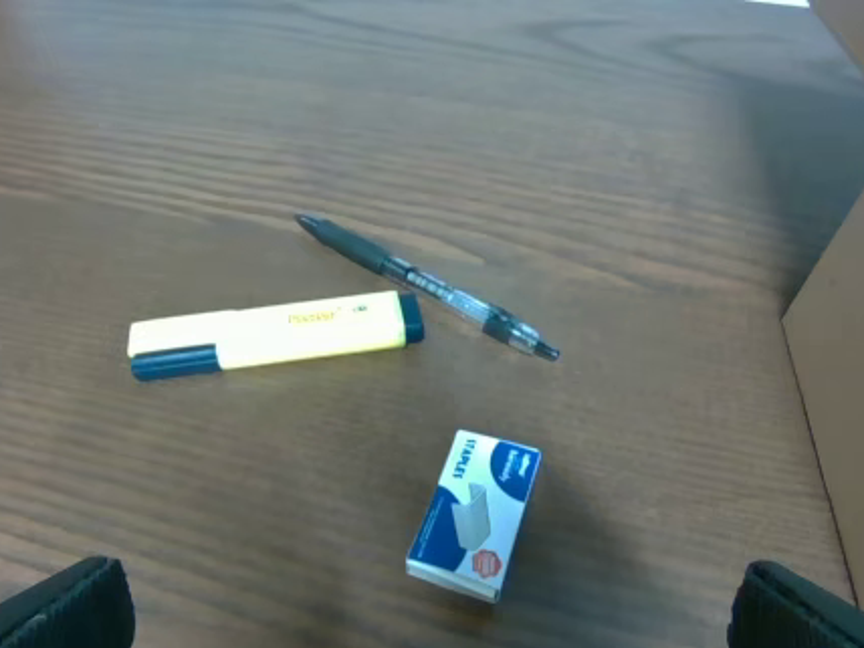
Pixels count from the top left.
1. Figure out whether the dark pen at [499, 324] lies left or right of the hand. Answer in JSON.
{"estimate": "right"}
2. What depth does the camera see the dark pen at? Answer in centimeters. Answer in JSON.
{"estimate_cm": 27.9}
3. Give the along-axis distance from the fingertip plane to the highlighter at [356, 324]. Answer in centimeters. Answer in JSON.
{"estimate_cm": 17.6}
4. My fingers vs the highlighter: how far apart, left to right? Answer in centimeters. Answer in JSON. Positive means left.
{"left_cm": 2.8}
